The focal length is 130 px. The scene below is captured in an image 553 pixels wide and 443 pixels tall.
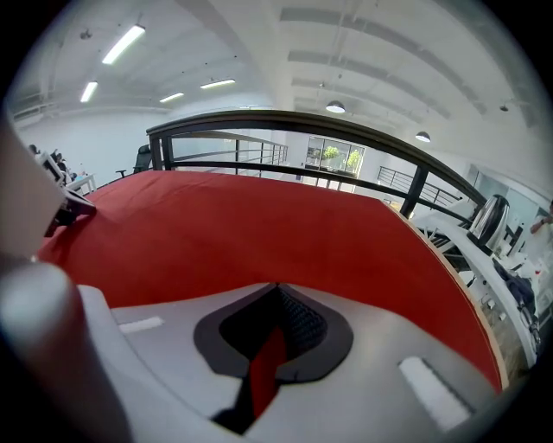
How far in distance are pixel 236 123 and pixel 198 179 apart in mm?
295

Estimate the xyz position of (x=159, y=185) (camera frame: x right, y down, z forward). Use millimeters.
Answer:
(-392, -114, 338)

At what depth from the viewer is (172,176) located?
1.370ft

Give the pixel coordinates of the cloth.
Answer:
(263,368)

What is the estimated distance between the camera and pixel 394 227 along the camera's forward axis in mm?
250

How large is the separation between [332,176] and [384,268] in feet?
1.579

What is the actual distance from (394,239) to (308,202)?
20.7cm

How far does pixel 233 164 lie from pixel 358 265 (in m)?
0.628

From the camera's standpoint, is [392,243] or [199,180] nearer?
[392,243]

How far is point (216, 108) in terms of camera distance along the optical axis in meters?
3.977

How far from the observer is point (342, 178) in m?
0.538

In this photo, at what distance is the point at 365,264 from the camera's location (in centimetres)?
15.8

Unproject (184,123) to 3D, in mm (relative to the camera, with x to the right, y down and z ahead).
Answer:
(-462, -478, 477)

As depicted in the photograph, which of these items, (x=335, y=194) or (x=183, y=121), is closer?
(x=335, y=194)

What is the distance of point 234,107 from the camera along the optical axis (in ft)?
12.976

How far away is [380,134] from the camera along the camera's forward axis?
0.389 meters

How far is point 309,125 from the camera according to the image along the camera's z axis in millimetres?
430

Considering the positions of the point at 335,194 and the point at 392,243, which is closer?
the point at 392,243
